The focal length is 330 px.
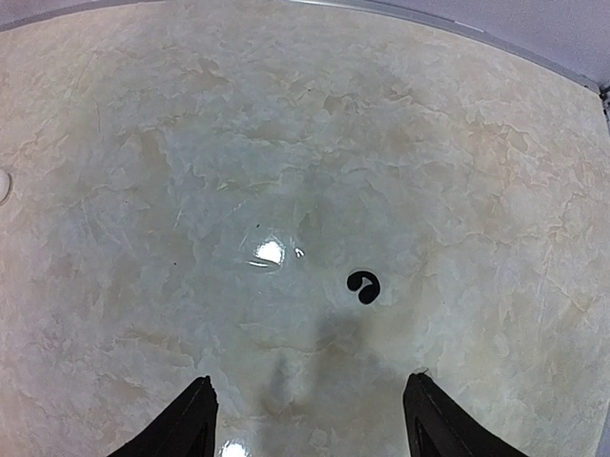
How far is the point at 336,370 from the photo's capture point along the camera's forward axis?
24.0cm

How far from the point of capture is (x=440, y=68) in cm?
30.1

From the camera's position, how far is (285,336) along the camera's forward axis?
24.4cm

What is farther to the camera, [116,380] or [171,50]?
[171,50]

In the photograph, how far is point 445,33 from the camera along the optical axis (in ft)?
1.028

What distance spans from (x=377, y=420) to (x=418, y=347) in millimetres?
70

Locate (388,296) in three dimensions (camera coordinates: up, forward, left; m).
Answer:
(-0.056, 0.252, -0.066)

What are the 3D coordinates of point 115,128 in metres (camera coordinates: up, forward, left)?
(0.099, 0.278, 0.191)

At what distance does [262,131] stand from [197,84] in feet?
0.294

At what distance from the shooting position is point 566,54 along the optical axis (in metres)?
0.315

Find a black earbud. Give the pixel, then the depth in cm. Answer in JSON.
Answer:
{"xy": [363, 286], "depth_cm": 25.3}

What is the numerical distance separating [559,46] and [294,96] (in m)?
0.388

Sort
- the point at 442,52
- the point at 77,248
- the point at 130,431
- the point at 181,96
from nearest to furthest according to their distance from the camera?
the point at 130,431, the point at 77,248, the point at 181,96, the point at 442,52

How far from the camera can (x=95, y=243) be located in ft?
0.835

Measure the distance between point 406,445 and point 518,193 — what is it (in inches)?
10.14

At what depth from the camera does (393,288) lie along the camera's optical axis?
0.254m

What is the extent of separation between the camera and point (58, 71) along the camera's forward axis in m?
0.295
